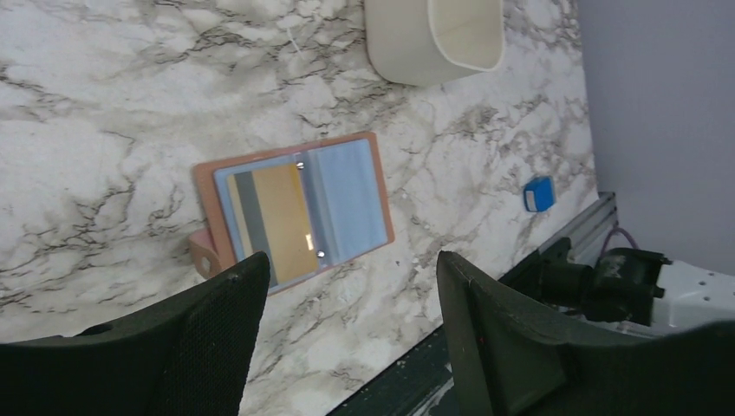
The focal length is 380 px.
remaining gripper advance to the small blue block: 262 mm
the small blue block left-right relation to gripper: right
